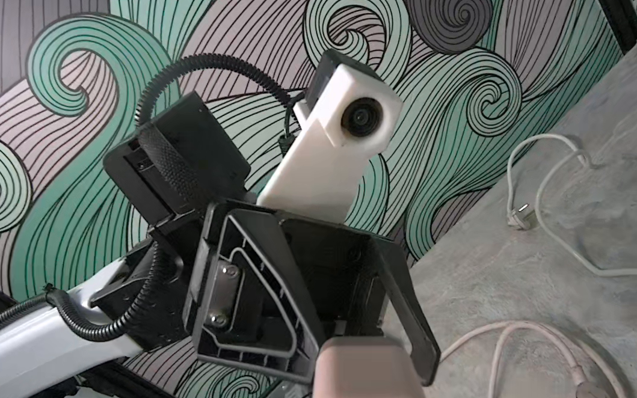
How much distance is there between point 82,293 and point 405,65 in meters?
0.532

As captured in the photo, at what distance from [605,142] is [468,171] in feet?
0.743

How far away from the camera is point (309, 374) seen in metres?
0.137

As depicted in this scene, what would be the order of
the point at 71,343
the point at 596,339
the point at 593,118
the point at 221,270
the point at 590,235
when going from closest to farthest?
the point at 221,270
the point at 71,343
the point at 596,339
the point at 590,235
the point at 593,118

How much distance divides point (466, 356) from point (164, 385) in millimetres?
546

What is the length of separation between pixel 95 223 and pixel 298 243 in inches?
22.30

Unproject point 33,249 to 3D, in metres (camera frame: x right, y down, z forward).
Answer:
(-0.421, 0.073, 0.668)

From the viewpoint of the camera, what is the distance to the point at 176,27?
1.989 ft

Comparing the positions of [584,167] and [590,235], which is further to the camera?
[584,167]

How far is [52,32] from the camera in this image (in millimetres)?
591

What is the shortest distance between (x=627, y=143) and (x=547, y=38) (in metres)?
0.246

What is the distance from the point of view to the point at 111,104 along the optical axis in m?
0.624

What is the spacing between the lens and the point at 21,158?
0.630 metres

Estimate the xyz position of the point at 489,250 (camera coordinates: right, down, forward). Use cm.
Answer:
(25.6, 7.2, 57.5)

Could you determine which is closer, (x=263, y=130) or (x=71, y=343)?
(x=71, y=343)

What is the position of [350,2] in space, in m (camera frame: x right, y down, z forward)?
(0.054, -0.276, 0.622)

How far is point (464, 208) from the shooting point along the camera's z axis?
739mm

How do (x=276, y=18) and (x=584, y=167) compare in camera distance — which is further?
(x=276, y=18)

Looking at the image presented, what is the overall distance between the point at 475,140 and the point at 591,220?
0.270 meters

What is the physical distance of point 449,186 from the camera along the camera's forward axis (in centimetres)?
72.4

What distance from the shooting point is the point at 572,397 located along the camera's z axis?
0.327 m

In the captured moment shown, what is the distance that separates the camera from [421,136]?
69.2 cm

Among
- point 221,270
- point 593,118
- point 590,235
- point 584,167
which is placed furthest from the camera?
point 593,118
